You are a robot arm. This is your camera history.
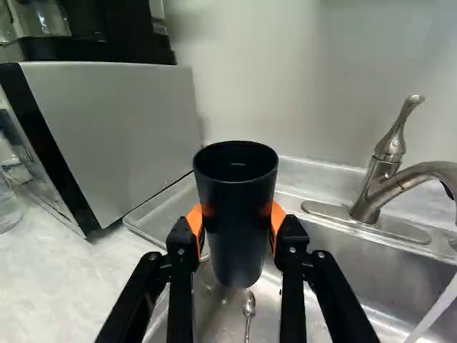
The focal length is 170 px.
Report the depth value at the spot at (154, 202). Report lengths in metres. 0.438
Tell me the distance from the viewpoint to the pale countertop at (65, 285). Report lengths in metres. 0.276
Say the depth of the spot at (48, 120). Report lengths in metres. 0.237
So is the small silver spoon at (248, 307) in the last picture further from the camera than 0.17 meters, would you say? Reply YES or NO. YES.
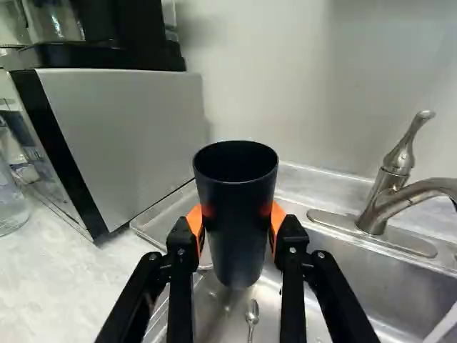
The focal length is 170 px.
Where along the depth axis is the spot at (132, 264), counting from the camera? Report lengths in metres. 0.319
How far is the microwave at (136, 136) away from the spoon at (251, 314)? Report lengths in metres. 0.490
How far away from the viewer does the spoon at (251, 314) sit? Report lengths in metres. 0.417
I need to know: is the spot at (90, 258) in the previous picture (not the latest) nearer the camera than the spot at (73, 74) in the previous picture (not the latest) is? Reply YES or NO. NO.
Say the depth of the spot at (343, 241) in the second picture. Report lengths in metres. 0.379
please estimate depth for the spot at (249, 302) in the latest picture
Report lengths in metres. 0.438
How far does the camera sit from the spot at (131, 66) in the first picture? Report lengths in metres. 0.325
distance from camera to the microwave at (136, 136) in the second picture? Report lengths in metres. 0.347
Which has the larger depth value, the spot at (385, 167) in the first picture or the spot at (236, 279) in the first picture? spot at (385, 167) in the first picture
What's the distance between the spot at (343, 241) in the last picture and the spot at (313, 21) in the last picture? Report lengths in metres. 0.490
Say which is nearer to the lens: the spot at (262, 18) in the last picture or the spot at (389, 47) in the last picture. spot at (389, 47) in the last picture
